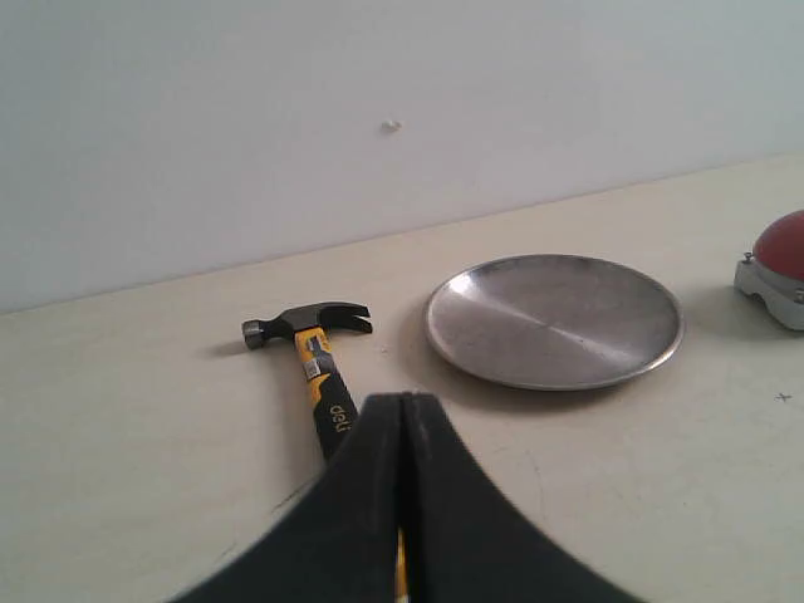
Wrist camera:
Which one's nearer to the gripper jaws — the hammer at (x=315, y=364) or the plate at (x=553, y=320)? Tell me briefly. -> Closer one's the hammer.
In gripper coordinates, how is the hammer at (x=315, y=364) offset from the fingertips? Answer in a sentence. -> The gripper should go 64 mm left, 153 mm down and 306 mm forward.
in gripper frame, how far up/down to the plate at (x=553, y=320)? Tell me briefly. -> Shift 144 mm down.
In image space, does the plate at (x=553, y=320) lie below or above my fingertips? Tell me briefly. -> The plate at (x=553, y=320) appears above the fingertips in the shot.
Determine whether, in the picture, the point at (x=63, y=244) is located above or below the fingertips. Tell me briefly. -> The point at (x=63, y=244) appears above the fingertips in the picture.
